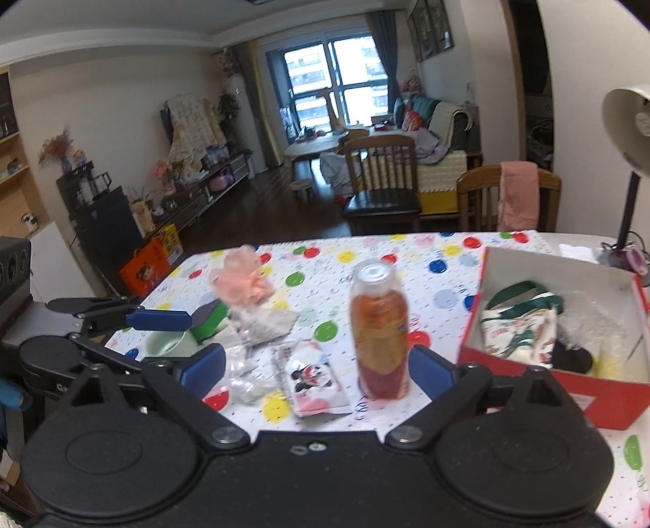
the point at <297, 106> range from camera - 441.0 centimetres
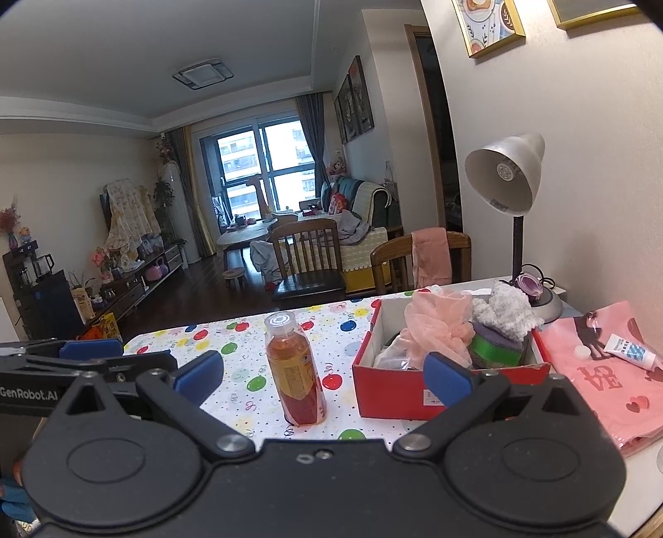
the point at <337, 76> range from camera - 314.4 centimetres
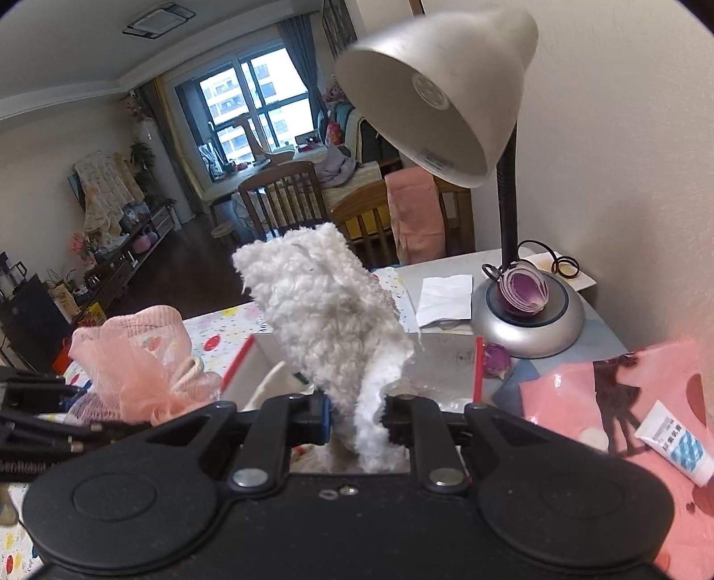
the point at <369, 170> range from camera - 176.8 centimetres
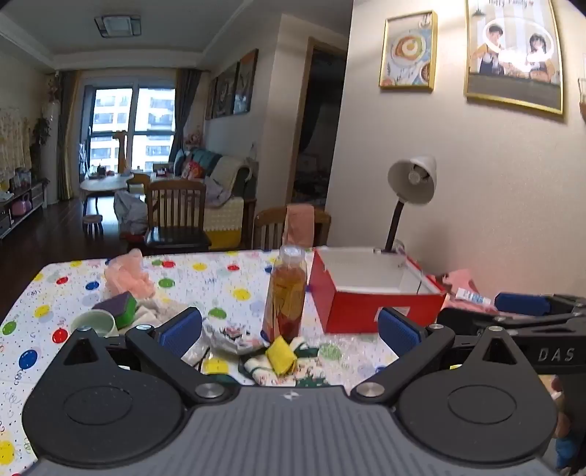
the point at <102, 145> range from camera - 377.9 centimetres
